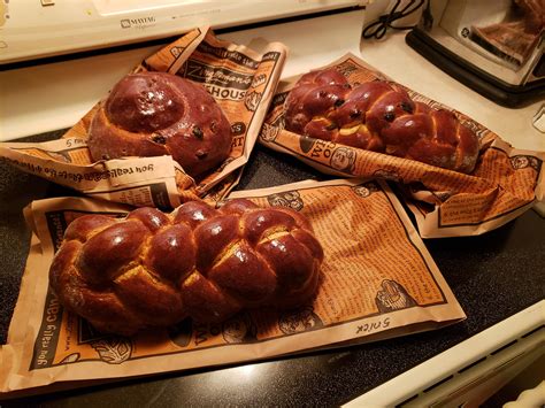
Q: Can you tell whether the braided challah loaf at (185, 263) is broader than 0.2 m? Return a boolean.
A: False
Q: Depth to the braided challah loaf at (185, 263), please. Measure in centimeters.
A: 58.8 cm.
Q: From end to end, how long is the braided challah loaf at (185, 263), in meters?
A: 0.280 m.
